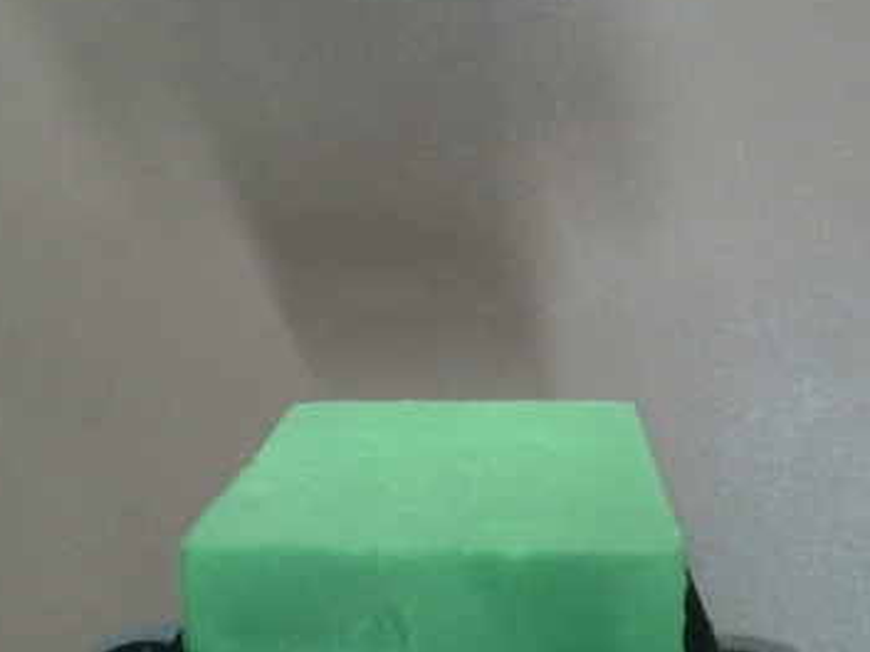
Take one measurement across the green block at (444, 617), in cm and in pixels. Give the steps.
Real span ≈ 5.7 cm
Edges: (184, 617), (680, 617)
Span in pixels = 680 - 184 = 496 px
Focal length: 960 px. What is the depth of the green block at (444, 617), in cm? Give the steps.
Distance = focal length × real span / span in pixels = 960 × 5.7 / 496 = 11.0 cm
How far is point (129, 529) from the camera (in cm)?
26.8
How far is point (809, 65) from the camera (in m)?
0.231
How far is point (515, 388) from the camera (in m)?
0.252
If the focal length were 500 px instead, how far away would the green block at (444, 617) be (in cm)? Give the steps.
Distance = focal length × real span / span in pixels = 500 × 5.7 / 496 = 5.7 cm
